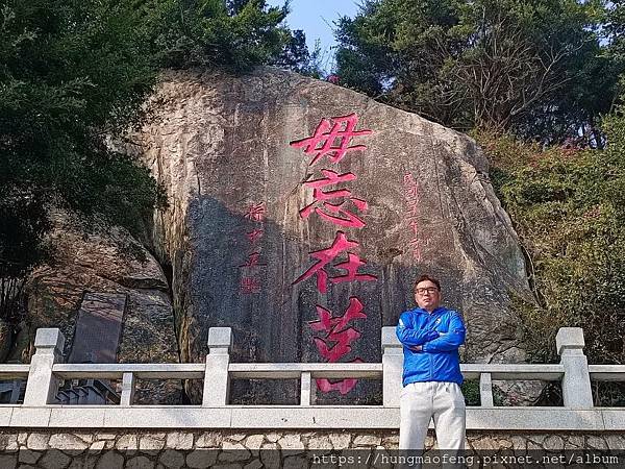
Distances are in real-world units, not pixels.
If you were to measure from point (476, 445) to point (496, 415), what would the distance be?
0.77 ft

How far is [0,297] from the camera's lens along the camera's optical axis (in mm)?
9312

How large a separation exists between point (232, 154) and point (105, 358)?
2974mm

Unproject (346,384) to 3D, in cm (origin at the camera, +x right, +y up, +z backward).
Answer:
(33, -146, -720)

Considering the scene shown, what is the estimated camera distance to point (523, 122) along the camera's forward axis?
14.8 m

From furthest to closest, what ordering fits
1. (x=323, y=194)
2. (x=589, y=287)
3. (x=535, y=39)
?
(x=535, y=39) → (x=323, y=194) → (x=589, y=287)

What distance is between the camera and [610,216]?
8.48m

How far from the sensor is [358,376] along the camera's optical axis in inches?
199

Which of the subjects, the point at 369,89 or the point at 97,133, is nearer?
the point at 97,133

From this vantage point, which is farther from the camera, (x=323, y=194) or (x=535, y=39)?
(x=535, y=39)

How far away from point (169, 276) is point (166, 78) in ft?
10.4

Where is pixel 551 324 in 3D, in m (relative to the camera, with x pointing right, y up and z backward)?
(2.46, -0.93, -7.61)

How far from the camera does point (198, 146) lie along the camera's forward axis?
9812mm

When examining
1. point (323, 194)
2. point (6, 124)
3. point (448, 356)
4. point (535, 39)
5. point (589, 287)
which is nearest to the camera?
point (448, 356)

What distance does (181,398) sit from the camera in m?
8.19

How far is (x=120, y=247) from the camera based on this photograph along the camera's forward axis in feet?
33.5

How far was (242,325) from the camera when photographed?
7.83m

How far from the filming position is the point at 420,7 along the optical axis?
46.3 feet

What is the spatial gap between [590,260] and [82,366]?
532cm

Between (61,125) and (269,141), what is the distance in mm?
3298

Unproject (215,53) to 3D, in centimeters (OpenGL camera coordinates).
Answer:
(-148, 275, -1126)

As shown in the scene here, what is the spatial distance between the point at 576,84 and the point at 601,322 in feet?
26.7

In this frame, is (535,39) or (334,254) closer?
(334,254)
